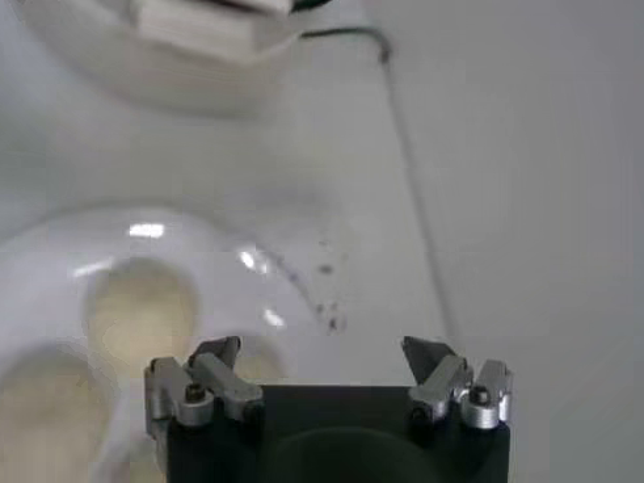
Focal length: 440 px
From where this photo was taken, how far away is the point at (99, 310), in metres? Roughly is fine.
Around 0.30 m.
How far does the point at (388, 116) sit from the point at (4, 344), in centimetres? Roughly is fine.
Around 38 cm.
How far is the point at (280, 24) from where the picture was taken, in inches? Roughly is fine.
Around 15 in.
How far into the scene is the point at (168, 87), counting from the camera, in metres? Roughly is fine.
Around 0.36 m.
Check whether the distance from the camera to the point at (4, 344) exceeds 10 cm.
Yes.
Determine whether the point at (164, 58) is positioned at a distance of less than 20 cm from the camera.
No.
